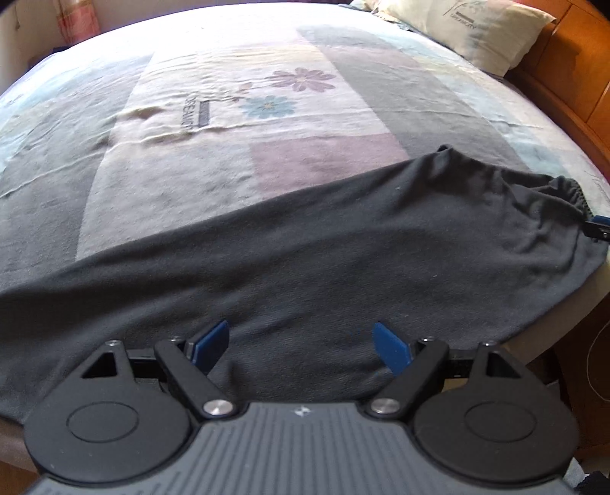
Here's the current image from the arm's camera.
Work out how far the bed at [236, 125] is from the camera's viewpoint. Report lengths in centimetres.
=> 29.6
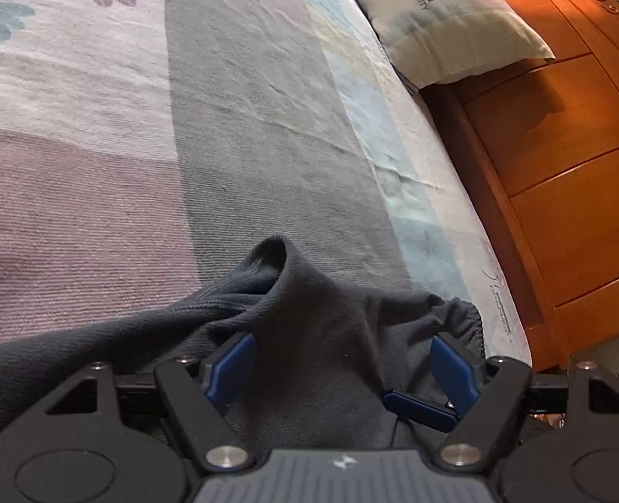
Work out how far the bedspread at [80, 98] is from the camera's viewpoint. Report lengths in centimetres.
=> 16.5
